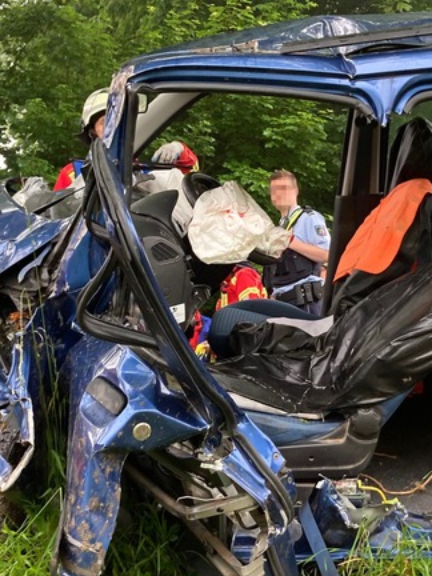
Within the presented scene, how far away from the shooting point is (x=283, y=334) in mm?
3533

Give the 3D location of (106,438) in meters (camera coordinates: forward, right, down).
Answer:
(1.98, -0.27, 0.37)

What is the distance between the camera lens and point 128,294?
8.09 feet

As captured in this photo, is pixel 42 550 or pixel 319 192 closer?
pixel 42 550

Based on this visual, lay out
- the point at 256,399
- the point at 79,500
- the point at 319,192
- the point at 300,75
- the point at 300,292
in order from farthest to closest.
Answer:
the point at 319,192
the point at 300,292
the point at 256,399
the point at 300,75
the point at 79,500

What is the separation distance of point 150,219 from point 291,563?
4.14 ft

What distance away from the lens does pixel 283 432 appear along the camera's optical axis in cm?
287

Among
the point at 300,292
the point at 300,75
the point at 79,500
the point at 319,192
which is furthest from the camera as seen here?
the point at 319,192

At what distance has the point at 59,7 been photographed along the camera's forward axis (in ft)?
30.2

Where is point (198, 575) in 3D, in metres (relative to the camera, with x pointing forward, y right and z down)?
(2.54, -0.06, 0.91)

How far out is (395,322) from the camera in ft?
9.56

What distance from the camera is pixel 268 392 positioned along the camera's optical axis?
311 centimetres

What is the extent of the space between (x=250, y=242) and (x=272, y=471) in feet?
2.74

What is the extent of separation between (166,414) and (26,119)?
23.7ft

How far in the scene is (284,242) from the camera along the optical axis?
2.82 metres

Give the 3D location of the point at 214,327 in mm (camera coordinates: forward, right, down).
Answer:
(3802, -9, 186)

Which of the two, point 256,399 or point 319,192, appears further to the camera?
point 319,192

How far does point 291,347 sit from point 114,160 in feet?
3.86

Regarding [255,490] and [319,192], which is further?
[319,192]

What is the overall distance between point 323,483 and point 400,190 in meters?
1.20

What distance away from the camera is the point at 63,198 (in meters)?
3.55

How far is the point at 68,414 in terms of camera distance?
279 cm

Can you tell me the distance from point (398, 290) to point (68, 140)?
6.39 metres
